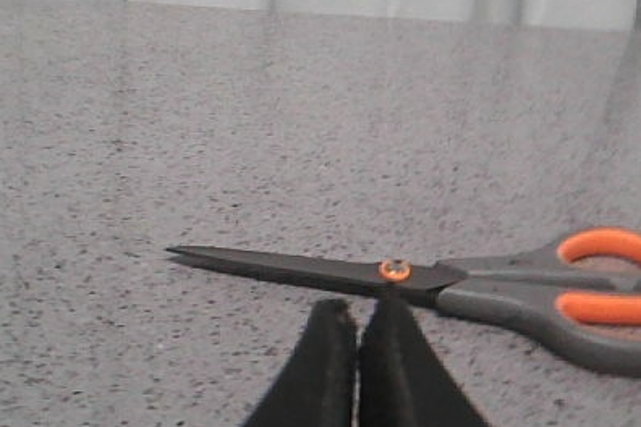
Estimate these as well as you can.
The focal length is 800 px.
**left or right of the gripper, the scissors? Answer in JSON.**
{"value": "right"}

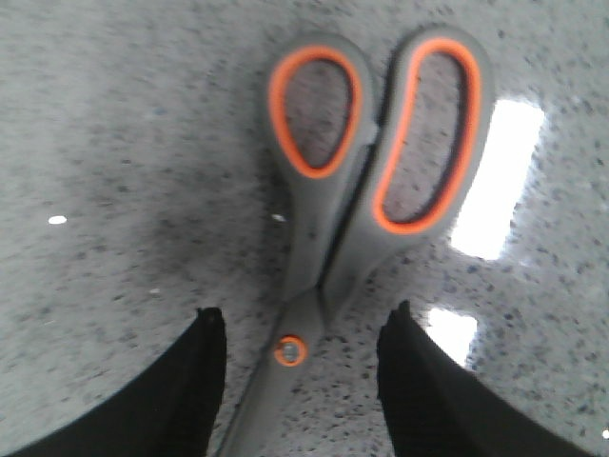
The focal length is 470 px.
**left or right of the gripper, the scissors? Answer in JSON.**
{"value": "right"}

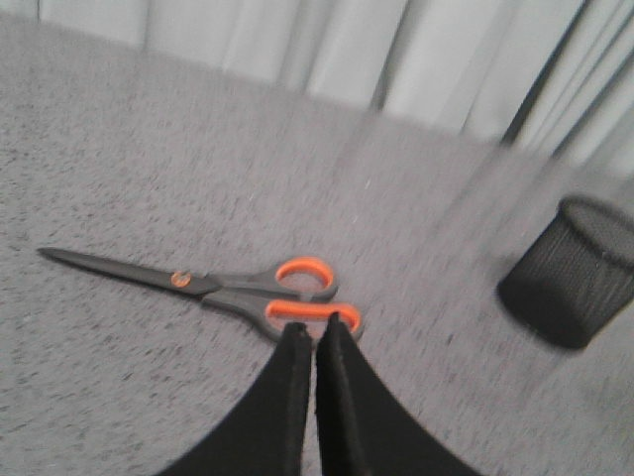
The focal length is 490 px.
**left or right of the gripper, the scissors? Answer in JSON.**
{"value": "left"}

